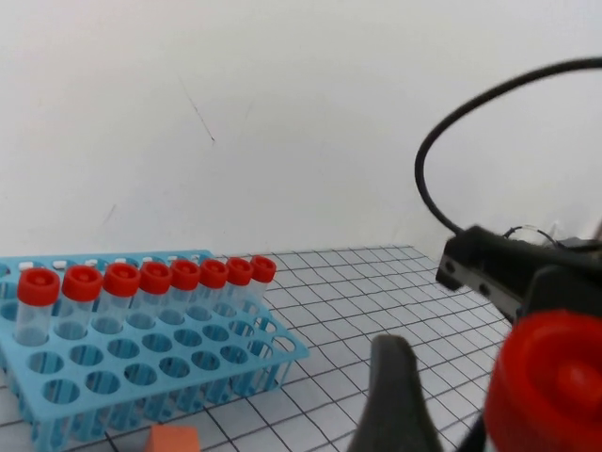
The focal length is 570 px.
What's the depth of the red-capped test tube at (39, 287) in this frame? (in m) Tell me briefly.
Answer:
Roughly 0.440 m from the viewpoint.
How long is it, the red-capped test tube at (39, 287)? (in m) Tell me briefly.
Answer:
Roughly 0.065 m at its longest.
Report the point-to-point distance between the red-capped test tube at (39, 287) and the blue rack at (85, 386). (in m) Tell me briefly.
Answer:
Just about 0.085 m.
